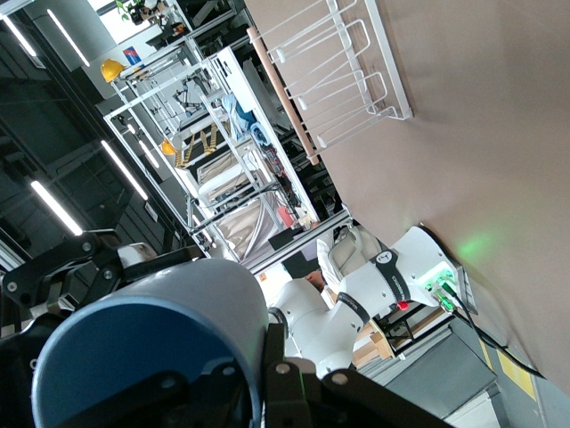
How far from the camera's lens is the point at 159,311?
17.4cm

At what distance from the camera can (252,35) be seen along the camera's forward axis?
1.760 ft

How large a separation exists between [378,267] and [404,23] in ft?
1.801

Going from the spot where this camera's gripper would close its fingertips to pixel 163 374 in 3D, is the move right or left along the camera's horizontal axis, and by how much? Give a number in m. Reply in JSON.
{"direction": "left", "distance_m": 0.029}

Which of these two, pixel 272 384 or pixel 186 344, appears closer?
pixel 272 384

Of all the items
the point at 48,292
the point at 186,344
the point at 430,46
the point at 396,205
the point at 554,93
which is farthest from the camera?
the point at 396,205

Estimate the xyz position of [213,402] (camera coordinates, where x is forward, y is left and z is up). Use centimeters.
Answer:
(9.3, 2.0, -5.1)

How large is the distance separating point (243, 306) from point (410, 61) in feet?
1.683

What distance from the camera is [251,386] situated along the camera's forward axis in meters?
0.111

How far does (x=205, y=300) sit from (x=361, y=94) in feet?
2.251

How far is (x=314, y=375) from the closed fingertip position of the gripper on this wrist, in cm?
4.6

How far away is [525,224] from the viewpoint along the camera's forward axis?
0.488 m

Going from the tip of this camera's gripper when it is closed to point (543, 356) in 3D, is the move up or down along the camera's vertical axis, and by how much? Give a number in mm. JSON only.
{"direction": "down", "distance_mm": 209}

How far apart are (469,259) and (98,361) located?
0.734 meters

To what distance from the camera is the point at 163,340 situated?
0.174 meters

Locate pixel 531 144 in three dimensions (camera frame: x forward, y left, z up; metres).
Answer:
(0.399, -0.286, 0.084)

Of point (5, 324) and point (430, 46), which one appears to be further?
point (430, 46)

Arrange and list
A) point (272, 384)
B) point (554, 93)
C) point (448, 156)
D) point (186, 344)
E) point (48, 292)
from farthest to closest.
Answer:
point (448, 156) > point (554, 93) > point (48, 292) > point (186, 344) > point (272, 384)

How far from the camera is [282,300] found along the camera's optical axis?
32.94 inches

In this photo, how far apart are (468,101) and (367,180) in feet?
1.963

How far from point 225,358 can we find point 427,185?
0.619 metres

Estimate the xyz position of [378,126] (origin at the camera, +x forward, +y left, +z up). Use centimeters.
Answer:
(75.7, -20.2, 19.6)

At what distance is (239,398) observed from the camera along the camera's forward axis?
4.08 inches

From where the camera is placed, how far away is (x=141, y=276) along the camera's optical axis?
9.72 inches

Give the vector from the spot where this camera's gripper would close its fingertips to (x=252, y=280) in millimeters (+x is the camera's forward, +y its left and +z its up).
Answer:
(10, 7, 27)

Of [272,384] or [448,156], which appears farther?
[448,156]

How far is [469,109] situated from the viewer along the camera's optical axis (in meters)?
0.462
